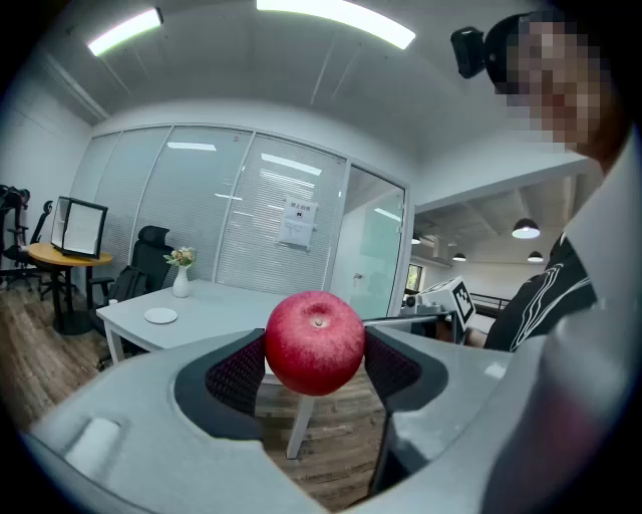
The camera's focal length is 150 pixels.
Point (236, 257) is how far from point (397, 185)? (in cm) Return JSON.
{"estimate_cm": 226}

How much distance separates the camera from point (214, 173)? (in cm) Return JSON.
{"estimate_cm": 129}

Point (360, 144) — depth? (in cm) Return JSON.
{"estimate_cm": 174}

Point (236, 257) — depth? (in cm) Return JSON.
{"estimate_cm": 136}

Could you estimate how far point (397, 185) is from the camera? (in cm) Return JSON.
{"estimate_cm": 192}

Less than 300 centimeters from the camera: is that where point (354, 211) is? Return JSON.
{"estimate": true}

